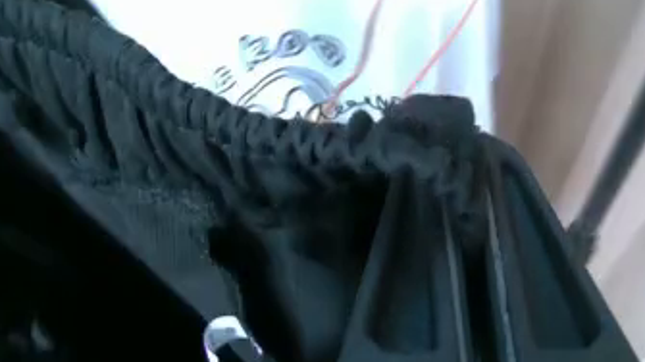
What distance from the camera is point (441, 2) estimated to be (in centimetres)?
56.7

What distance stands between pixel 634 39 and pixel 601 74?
6.3 cm

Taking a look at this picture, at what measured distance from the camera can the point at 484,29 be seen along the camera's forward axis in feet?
1.925

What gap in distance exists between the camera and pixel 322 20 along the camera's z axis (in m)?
0.578

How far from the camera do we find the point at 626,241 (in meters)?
0.865

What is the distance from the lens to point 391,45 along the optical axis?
597 mm

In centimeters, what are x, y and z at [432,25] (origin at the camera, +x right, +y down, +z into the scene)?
(10.6, -14.7, 58.6)

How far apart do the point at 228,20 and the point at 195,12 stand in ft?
0.098

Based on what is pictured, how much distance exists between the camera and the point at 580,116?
685mm

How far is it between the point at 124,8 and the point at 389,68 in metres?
0.245

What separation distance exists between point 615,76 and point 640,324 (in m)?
0.492

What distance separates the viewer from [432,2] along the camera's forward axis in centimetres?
56.6

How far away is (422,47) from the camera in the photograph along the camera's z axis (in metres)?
0.604

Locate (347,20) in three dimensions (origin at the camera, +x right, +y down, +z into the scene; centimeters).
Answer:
(2.5, -14.6, 57.4)

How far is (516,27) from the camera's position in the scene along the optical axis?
0.664 meters

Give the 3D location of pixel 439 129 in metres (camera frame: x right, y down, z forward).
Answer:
(0.022, -0.009, 0.112)
